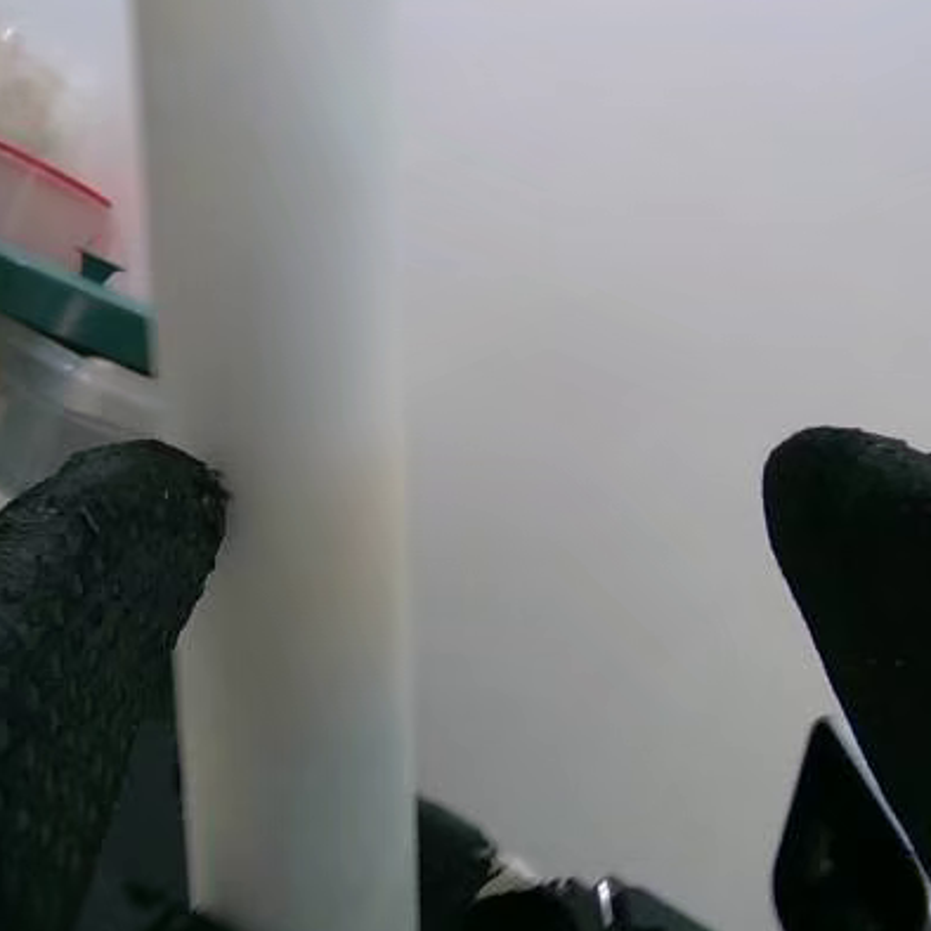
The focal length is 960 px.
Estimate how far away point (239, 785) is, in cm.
11.2
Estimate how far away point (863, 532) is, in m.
0.08
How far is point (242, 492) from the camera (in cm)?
10.2
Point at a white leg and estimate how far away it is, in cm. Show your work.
Location: (272, 409)
Endpoints: (162, 387), (401, 381)
Span in pixels = √((401 − 162)² + (387 − 381)²) = 239 px
Real span ≈ 2.7 cm
Distance from the camera = focal length × real span / span in pixels = 960 × 2.7 / 239 = 10.8 cm
